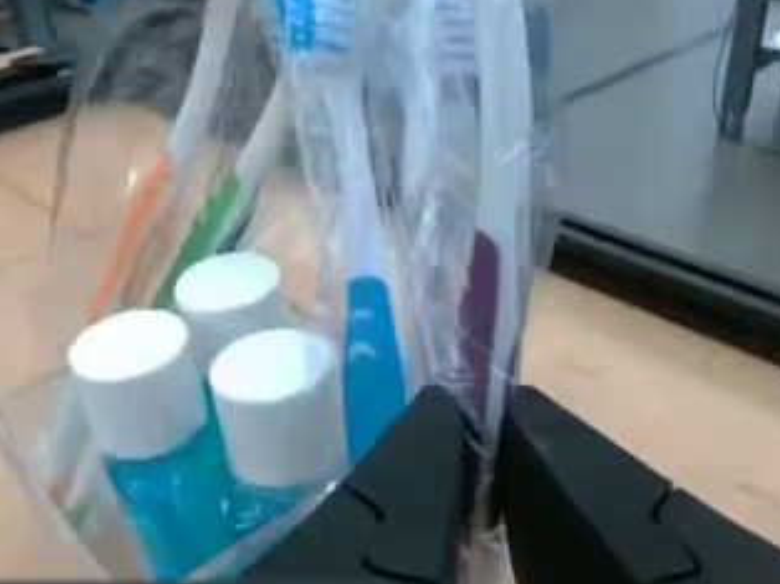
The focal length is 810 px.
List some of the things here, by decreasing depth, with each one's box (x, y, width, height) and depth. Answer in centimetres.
green toothbrush: [154, 80, 134, 228]; 17.6 cm
blue bottle white cap: [174, 251, 114, 119]; 15.9 cm
blue bottle white cap: [67, 311, 139, 149]; 14.4 cm
blue bottle white cap: [209, 328, 139, 159]; 13.5 cm

